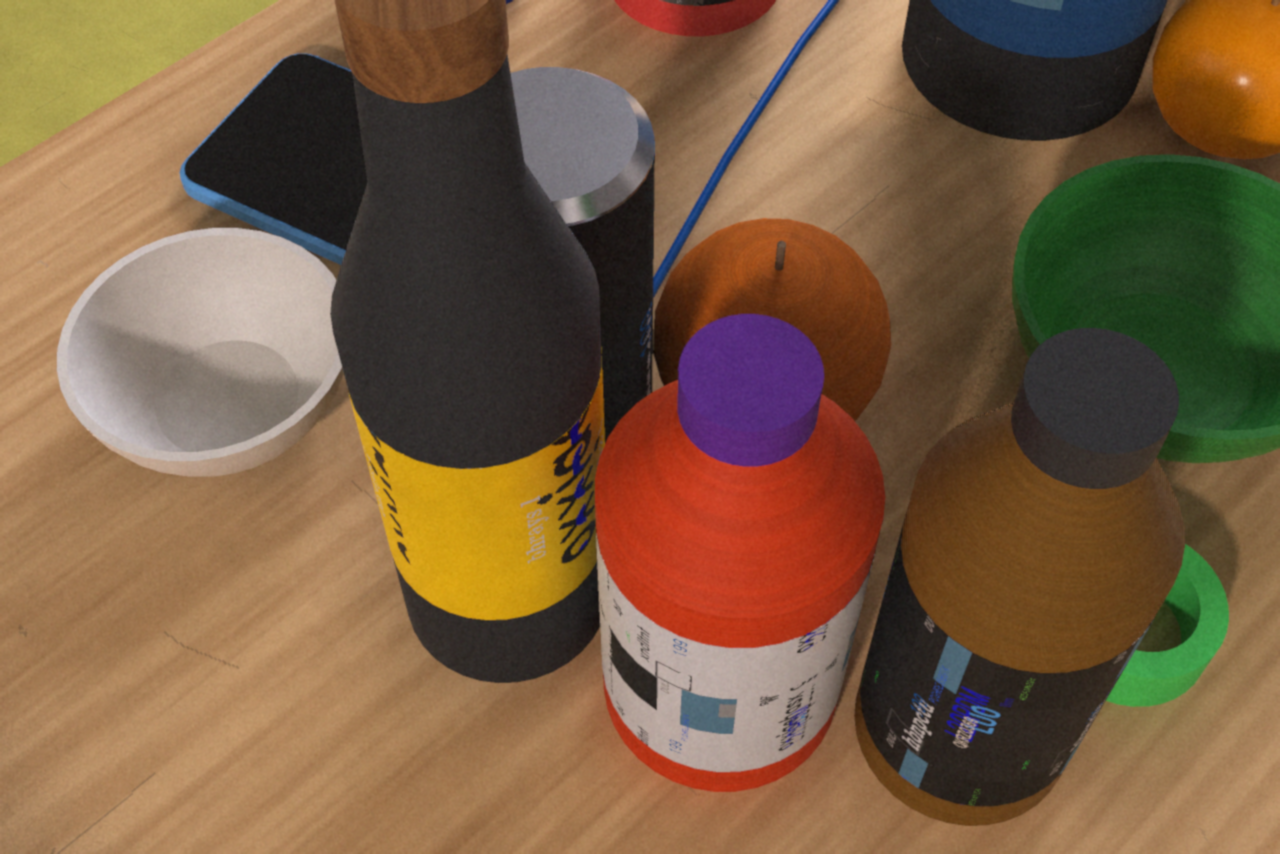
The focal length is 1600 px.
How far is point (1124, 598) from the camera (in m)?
0.335
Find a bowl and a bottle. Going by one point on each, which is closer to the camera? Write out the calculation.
Bowl: pixel (203, 352), depth ~ 51.5 cm
Bottle: pixel (733, 558), depth ~ 34.4 cm
Compare the depths: 34.4 < 51.5
Closer: bottle
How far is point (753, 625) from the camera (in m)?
0.353
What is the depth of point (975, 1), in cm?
53.3
